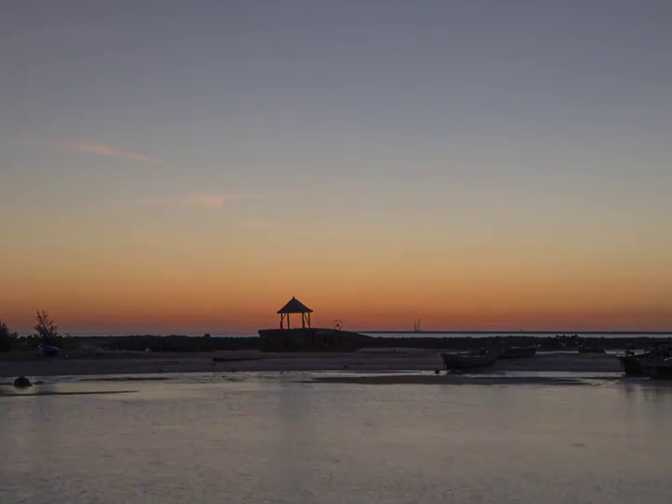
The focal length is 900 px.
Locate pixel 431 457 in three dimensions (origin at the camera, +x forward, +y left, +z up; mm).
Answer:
(16403, -1741, -3746)

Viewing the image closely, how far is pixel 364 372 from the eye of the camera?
145ft

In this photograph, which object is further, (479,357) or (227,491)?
(479,357)

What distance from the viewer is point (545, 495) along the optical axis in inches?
510

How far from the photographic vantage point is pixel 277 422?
2228cm

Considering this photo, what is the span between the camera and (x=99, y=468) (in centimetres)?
1587

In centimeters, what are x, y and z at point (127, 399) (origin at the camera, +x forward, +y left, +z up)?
(2901, 661, -470)

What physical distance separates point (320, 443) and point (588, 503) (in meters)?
7.17

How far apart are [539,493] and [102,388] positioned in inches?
952

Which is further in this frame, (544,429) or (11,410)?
(11,410)

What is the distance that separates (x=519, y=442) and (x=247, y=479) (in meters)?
6.16

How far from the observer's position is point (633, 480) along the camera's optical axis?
551 inches

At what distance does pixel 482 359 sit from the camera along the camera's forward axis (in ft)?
153

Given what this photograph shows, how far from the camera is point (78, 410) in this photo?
84.7 ft

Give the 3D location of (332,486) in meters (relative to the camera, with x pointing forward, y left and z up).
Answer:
(13.88, 0.05, -3.60)

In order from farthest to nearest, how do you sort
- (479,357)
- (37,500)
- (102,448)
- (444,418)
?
(479,357)
(444,418)
(102,448)
(37,500)

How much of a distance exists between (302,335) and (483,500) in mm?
56340

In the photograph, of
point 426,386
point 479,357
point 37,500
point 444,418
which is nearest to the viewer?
point 37,500

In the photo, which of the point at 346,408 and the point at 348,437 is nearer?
the point at 348,437

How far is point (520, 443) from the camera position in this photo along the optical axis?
1795cm

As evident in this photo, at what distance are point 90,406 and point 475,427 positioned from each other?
39.9 ft

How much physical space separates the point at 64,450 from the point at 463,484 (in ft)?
27.5

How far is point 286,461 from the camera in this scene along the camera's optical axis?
1632 cm
